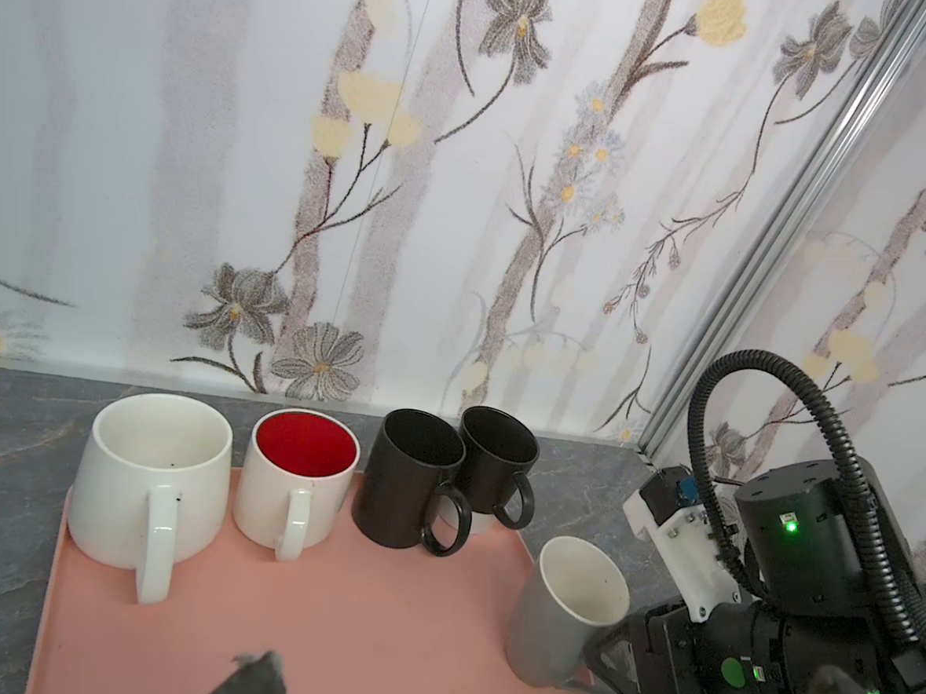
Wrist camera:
Input: A guess about which side of the handle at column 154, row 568 the black mug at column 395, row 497 is on turned out incorrect. Which side was guessed, left or right?
Output: Left.
Input: Suppose the picture is rotated 270 degrees clockwise. Is the handle then in the top or bottom half?
Output: Bottom.
